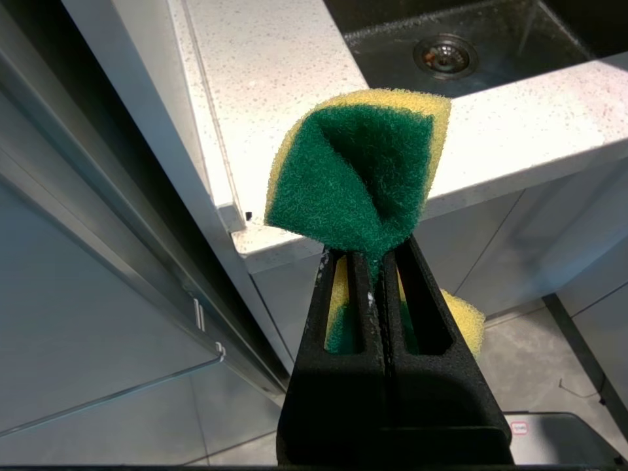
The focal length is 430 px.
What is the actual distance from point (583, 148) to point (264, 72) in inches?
12.21

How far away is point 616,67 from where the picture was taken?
1.382ft

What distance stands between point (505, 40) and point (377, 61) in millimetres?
252

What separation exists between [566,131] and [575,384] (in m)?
0.974

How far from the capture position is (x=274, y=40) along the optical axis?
1.481 ft

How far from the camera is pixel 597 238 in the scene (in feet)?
2.376

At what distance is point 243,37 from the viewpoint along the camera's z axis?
1.498 ft

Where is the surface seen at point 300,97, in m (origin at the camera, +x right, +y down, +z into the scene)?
(-0.013, -0.133, 0.415)

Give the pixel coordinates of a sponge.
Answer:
[356,169]

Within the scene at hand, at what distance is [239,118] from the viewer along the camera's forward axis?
0.406m

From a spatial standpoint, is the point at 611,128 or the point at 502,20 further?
the point at 502,20

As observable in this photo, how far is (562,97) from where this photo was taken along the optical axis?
0.403 meters

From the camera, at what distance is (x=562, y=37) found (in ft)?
2.547

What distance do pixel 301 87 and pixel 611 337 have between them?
0.951 meters

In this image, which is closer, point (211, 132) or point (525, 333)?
point (211, 132)

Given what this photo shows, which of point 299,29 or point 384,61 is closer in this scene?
point 299,29

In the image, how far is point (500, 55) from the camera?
77.0cm

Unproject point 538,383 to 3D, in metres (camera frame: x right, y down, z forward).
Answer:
(0.594, 0.392, 1.096)
